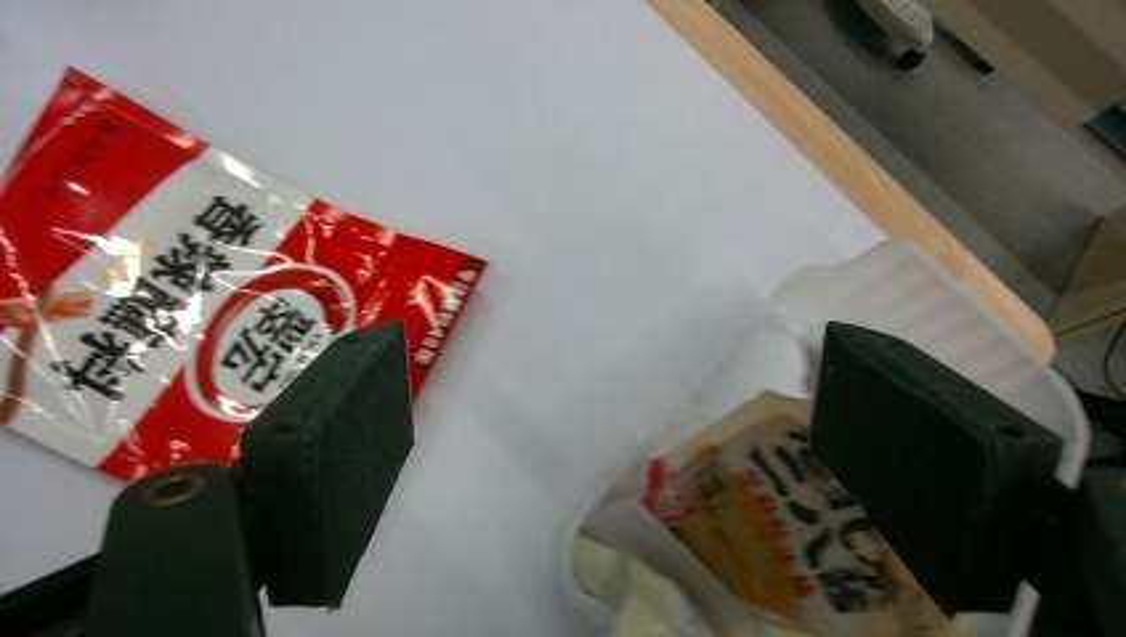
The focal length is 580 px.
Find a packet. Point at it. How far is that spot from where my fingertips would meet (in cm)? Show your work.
Where the fingertips would meet: at (607, 351), depth ≈ 11.2 cm
Packet: at (189, 274), depth ≈ 26.8 cm
Ahead = object depth - fingertip depth = 26.8 - 11.2 = 15.6 cm
Right of the fingertips ≈ -18.3 cm
Down from the fingertips ≈ -2.7 cm
Distance = √(ahead² + right² + down²) = √(15.6² + (-18.3)² + (-2.7)²) = 24.2 cm
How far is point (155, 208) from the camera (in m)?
0.266
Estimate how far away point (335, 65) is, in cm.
34.7
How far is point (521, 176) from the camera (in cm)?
35.1
